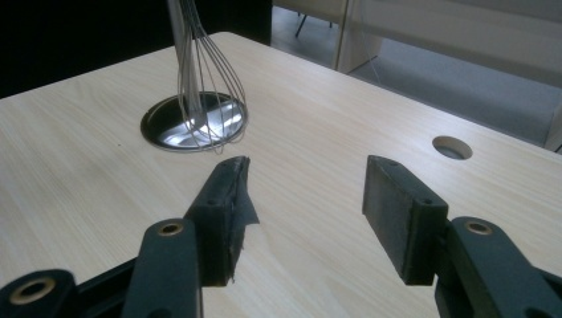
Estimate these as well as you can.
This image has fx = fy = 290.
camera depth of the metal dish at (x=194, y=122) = 15.4in
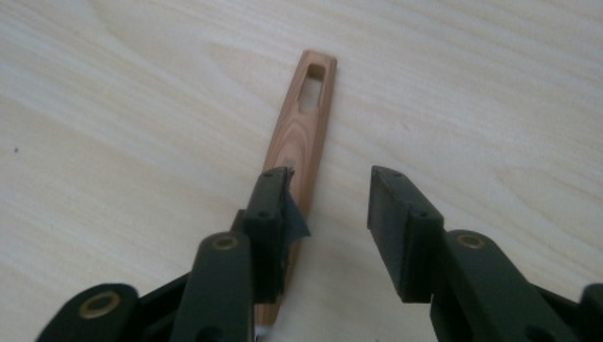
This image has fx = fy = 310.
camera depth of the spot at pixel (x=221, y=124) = 6.0in
